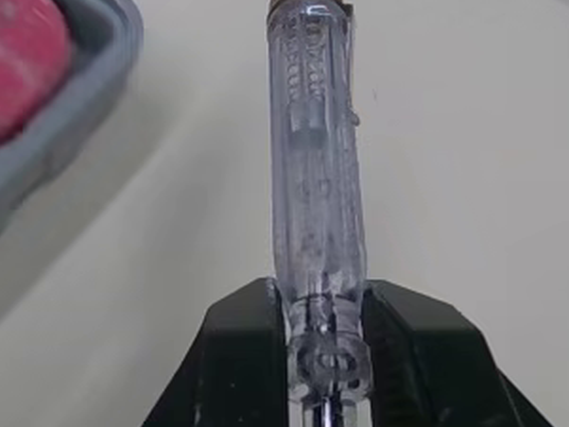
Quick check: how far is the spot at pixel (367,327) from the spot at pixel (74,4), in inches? I get 4.4 inches.
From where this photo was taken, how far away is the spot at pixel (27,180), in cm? About 14.9 centimetres.
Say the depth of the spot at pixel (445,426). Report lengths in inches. Looks like 2.6 inches.
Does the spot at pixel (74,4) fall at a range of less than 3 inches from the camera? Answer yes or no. No.
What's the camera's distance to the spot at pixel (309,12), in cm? 11.8 centimetres from the camera.
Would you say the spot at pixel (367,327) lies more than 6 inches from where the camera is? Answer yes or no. No.
